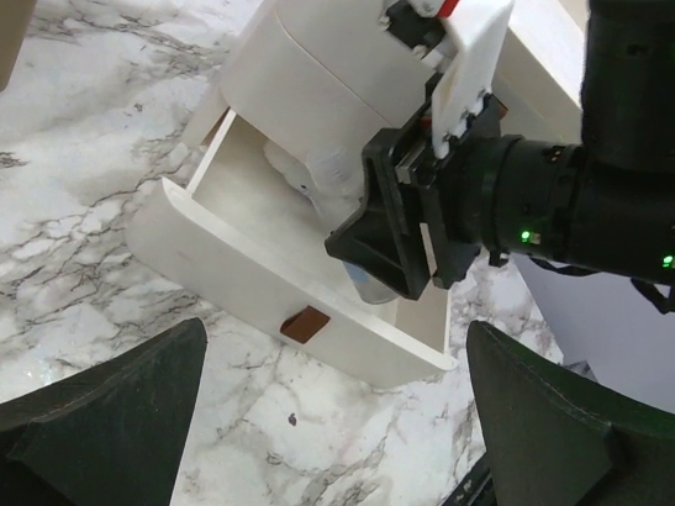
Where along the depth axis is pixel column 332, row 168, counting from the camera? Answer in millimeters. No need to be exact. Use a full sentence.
Pixel column 332, row 168 sits 374 mm from the camera.
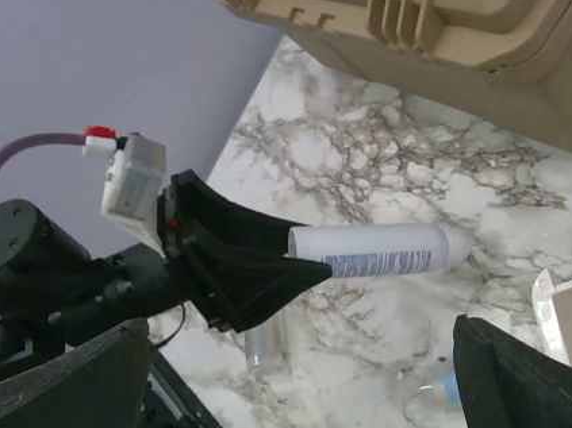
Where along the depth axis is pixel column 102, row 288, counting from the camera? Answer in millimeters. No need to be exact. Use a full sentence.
Pixel column 102, row 288 sits 390 mm from the camera.
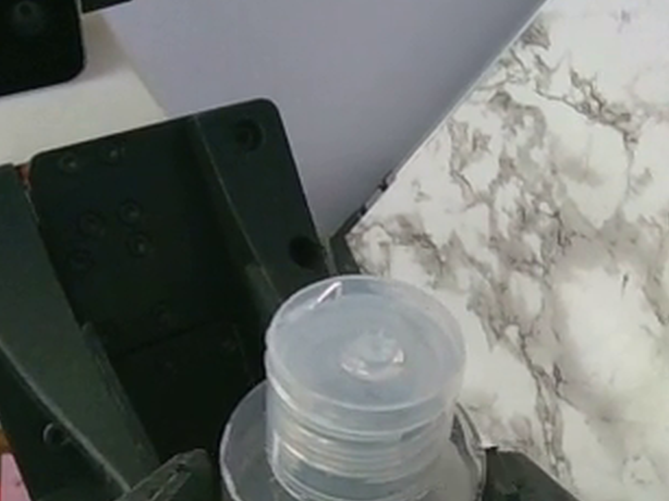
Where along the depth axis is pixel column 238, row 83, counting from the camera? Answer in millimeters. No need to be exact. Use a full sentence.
Pixel column 238, row 83 sits 722 mm from the camera.
